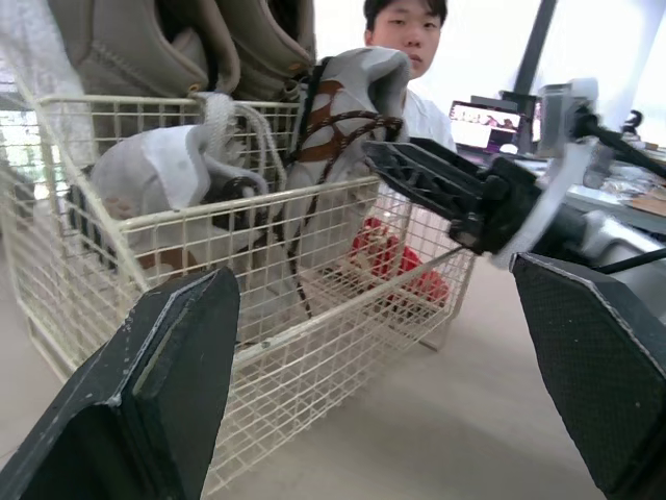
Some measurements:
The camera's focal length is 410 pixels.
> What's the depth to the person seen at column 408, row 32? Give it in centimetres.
About 82.3 centimetres.
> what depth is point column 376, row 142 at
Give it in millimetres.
About 253 millimetres.
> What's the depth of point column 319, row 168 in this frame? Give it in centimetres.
About 26.7 centimetres.
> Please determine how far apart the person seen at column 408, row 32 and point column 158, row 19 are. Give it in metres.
About 0.734 metres.
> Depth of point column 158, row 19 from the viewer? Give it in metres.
About 0.202 metres.
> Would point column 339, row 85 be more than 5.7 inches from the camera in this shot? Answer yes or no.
Yes.
